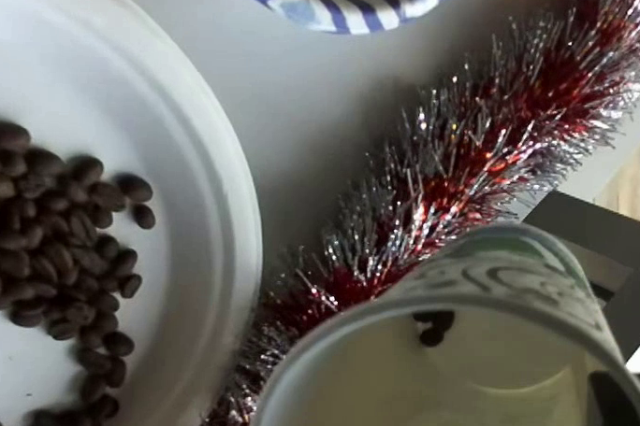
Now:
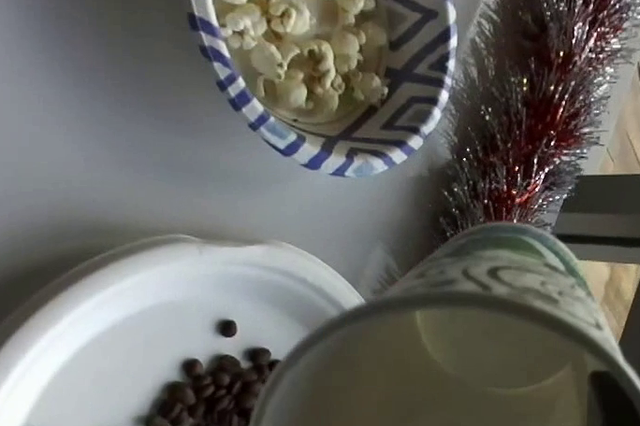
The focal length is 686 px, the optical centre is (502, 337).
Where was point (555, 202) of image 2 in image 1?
[532, 191]
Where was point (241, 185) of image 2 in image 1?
out of view
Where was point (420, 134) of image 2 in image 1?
[399, 4]
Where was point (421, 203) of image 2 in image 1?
[369, 115]
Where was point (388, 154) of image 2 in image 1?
[343, 5]
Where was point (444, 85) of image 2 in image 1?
out of view
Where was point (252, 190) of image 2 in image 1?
out of view
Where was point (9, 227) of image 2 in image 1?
out of view
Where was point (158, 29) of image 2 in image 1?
out of view
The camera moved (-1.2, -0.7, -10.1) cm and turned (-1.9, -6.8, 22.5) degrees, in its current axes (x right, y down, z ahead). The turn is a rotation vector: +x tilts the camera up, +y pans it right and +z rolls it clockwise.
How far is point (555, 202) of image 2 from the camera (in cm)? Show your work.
Match in image 1: (532, 191)
Lens distortion: small
Without the rotation = (532, 191) rotated by (1.9, 6.8, -22.5) degrees = (549, 150)
Parallax in y = 150 − 202 = -52 px
Pixels from centre = 150 − 337 = -187 px
Depth = (focal length × move down − pixels from centre × move ahead) / parallax = (686 × (-0.7) − (-187) × (-10.1)) / (-52) = (-480.2 − 1888.7) / (-52) = -2368.9 / (-52) = 45.6 cm
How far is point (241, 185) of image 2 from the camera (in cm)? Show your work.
Match in image 1: out of view, so can't triangulate
Depth ≈ 32.4 cm
